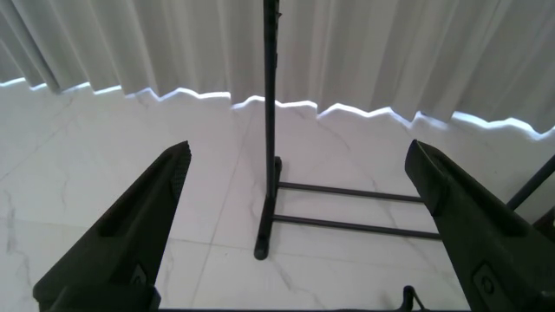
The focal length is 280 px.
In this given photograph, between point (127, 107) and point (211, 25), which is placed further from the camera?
point (127, 107)

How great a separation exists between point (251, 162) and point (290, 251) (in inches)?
15.76

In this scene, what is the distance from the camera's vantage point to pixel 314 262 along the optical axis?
80.0cm

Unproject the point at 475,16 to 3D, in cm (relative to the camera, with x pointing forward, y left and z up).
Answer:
(104.7, -75.1, 53.5)

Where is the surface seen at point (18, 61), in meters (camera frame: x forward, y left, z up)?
(1.335, 1.252, 0.470)

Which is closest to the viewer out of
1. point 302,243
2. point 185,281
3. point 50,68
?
point 185,281

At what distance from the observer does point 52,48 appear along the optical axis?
1.291 meters

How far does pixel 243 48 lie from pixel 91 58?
0.748 meters

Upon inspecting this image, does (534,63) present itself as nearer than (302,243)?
No

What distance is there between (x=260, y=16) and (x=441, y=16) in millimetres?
701

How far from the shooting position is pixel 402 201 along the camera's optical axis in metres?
0.973

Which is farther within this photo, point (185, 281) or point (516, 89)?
point (516, 89)

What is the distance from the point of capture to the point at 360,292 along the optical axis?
741 millimetres

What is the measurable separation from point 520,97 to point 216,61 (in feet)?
4.598

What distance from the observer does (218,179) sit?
1.020 meters

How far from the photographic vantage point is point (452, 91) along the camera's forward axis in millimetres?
1227

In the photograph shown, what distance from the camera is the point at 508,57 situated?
1.134m

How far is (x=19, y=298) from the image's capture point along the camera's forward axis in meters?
0.696

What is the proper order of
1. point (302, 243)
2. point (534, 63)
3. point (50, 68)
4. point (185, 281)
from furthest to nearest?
1. point (50, 68)
2. point (534, 63)
3. point (302, 243)
4. point (185, 281)

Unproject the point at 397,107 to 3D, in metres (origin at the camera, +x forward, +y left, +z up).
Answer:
(1.340, -0.580, 0.240)

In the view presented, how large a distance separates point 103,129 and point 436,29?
1.441 meters

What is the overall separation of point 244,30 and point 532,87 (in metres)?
1.294

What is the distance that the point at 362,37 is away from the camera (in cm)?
116.2
